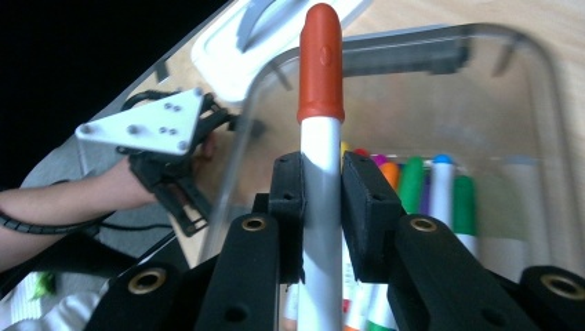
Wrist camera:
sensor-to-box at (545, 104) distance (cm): 13.0
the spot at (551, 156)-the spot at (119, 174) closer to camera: spot at (551, 156)
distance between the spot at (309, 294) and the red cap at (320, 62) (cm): 7.8
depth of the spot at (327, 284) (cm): 9.4
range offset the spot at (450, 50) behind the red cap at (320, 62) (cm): 5.9
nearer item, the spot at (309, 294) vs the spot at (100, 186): spot at (309, 294)
